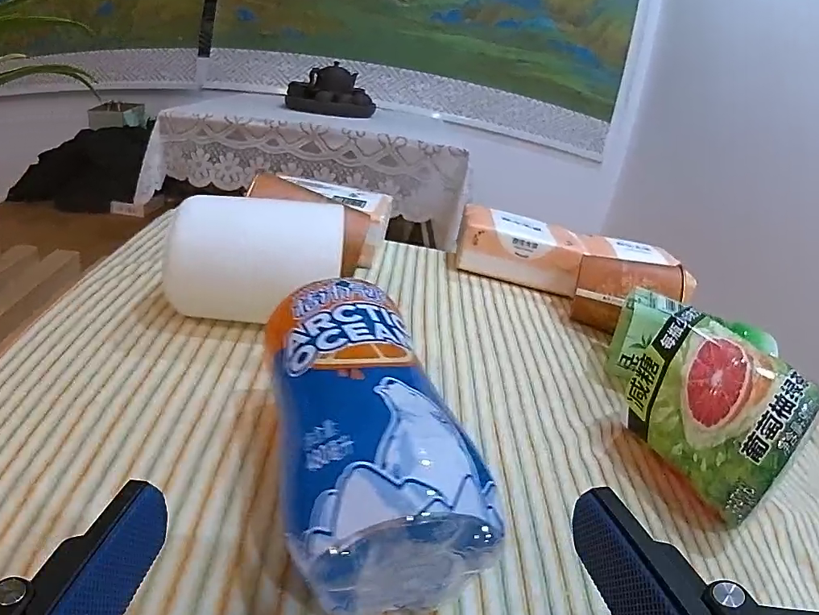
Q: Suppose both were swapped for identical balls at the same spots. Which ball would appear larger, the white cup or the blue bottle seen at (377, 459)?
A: the blue bottle
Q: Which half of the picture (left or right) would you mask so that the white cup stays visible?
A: right
